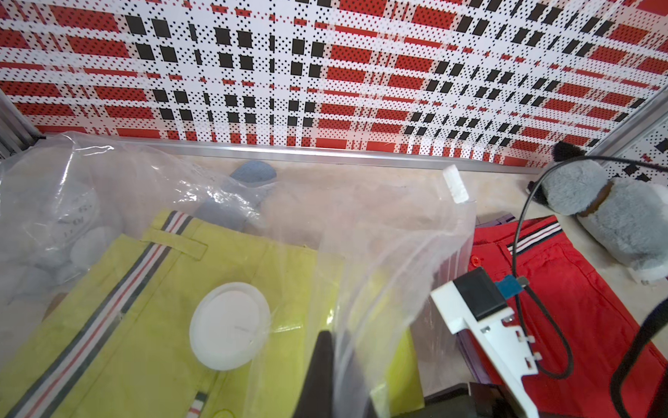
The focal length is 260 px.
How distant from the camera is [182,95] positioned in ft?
1.371

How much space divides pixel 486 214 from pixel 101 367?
1.854 feet

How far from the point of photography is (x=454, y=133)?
577mm

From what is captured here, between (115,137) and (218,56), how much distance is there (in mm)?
254

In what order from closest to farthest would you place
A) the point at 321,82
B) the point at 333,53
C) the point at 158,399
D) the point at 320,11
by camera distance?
the point at 158,399 → the point at 320,11 → the point at 333,53 → the point at 321,82

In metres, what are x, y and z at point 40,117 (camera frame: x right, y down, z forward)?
(-0.478, -0.140, 0.402)

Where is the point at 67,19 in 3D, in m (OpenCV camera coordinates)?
(-0.344, -0.228, 0.315)

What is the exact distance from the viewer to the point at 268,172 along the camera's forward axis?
16.30 inches

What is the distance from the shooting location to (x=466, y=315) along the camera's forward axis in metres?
0.197

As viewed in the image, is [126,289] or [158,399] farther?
[126,289]

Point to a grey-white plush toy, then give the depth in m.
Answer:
(615, 217), 0.466 m

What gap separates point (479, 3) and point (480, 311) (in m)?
0.414

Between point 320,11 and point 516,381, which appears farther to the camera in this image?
point 320,11

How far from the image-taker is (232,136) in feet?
1.620

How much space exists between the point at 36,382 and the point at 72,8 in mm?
397

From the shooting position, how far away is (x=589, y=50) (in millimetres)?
451

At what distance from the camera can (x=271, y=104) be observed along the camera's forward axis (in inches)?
18.07

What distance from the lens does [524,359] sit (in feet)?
0.611
